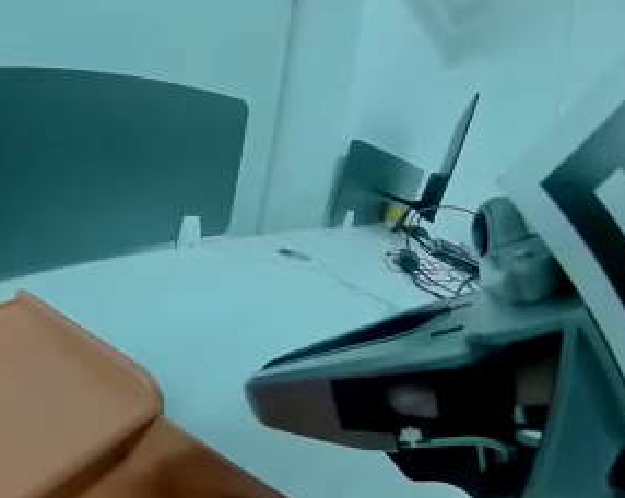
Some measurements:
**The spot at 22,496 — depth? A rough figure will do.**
Its depth is about 6 cm.

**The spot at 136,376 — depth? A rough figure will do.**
Its depth is about 13 cm.

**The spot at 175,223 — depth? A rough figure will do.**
Its depth is about 52 cm.

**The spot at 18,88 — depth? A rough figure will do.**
Its depth is about 27 cm.

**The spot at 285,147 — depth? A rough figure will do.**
Its depth is about 107 cm.

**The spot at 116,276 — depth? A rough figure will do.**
Its depth is about 39 cm.

